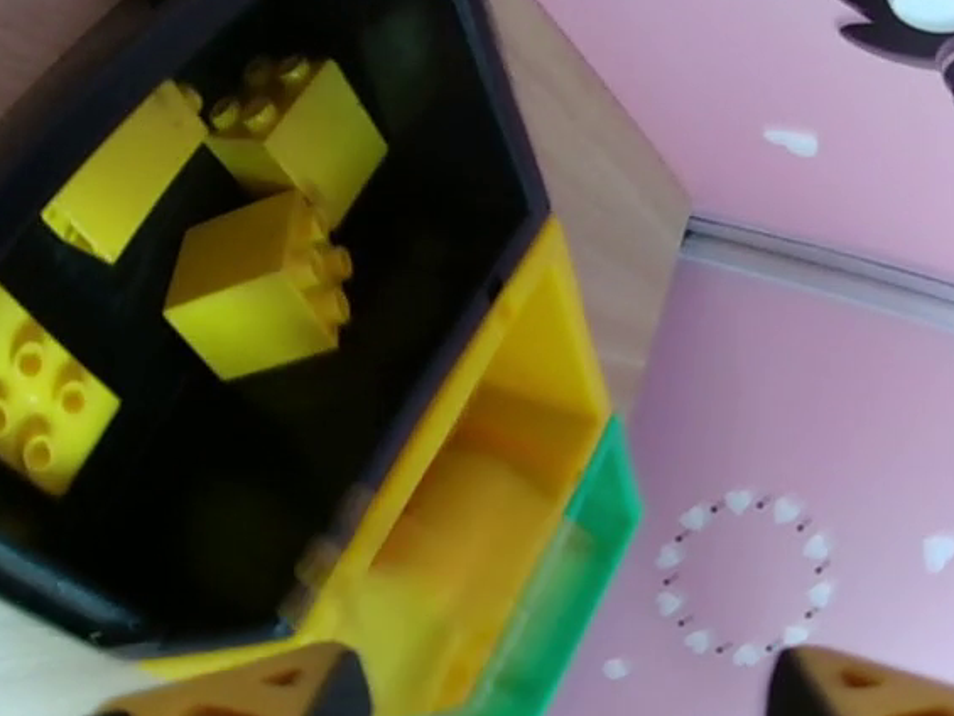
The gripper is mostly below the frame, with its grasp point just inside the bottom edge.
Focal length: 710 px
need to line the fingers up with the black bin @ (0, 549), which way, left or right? Aligning the TCP with the black bin @ (0, 549) requires a shift to the left.
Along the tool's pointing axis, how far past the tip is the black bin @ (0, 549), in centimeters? The forward distance from the fingertips along the tool axis to the black bin @ (0, 549) is 1.5 centimeters.
